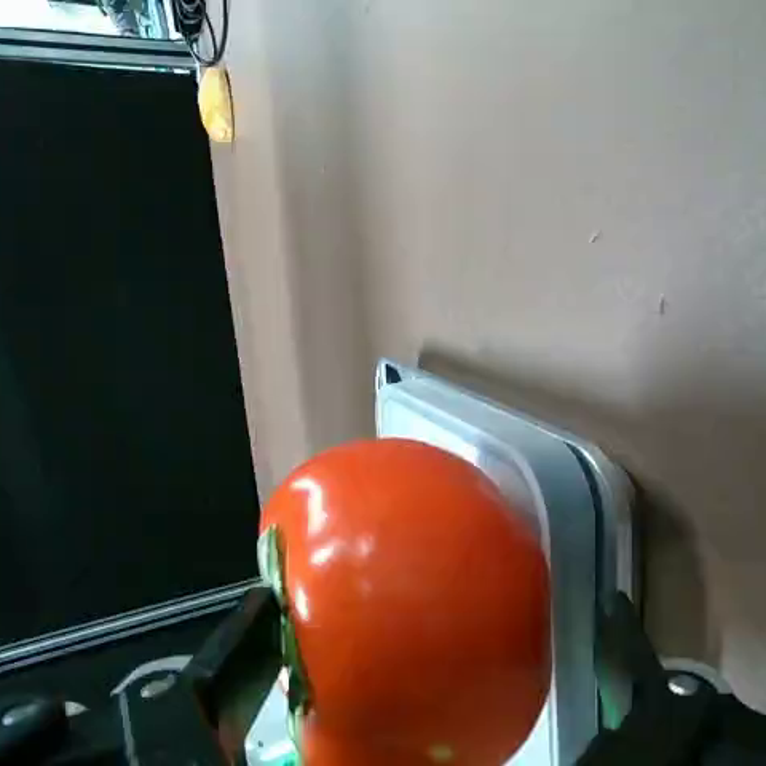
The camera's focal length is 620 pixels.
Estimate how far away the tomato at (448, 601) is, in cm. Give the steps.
Actual size ≈ 5.6 cm
Opposite edges: (286, 606), (548, 599)
Size in the image = √((548 − 286)² + (606 − 599)²) = 262 px
Distance from the camera = focal length × actual size / size in the image = 620 × 5.6 / 262 = 13.3 cm
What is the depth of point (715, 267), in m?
0.14
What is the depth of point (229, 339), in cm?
121.4
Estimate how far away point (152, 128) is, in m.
1.08
